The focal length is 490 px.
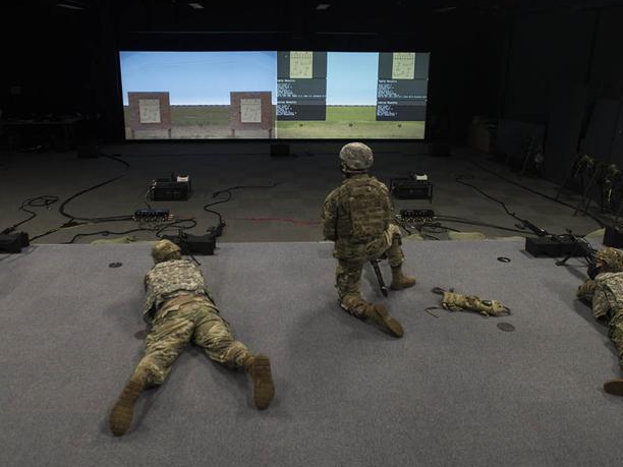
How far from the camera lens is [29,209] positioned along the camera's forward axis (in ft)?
22.9

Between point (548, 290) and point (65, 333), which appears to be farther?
point (548, 290)

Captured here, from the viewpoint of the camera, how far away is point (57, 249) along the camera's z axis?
4.77m

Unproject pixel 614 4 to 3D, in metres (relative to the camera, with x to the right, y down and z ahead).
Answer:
(4.46, -3.38, 7.06)

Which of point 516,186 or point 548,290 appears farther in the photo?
point 516,186

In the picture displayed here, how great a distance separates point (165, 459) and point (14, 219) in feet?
18.0

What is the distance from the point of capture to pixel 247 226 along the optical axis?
6.29 meters

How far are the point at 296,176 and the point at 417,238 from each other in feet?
13.0

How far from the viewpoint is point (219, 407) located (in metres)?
2.63

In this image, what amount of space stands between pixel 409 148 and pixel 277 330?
901 cm

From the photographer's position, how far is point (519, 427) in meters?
2.50

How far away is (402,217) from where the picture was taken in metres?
6.25

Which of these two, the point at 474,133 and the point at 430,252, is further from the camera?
the point at 474,133

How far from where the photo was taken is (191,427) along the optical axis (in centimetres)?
249

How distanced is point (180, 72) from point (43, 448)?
10.3 metres

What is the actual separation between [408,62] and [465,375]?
33.6ft

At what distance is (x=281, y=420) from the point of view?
2543mm

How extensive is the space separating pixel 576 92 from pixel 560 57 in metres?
1.38

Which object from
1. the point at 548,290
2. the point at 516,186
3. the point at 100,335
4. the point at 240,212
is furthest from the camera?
the point at 516,186

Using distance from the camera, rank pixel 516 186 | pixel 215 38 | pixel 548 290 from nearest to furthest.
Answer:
pixel 548 290 < pixel 516 186 < pixel 215 38

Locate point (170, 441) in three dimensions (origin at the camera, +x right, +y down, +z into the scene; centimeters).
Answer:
(-67, 99, 240)

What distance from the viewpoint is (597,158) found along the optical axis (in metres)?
7.34

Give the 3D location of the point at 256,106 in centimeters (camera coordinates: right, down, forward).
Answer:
(-132, -304, 1161)
